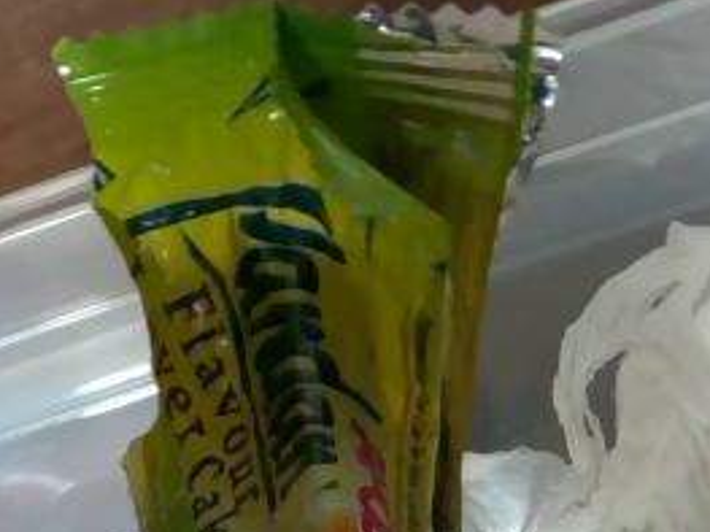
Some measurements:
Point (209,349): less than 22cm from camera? yes
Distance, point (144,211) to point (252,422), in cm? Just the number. 2.6
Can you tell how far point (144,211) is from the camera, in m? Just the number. 0.080
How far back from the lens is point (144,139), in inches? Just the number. 3.1
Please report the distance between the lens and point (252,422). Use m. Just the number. 0.092
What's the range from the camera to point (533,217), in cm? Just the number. 18.6
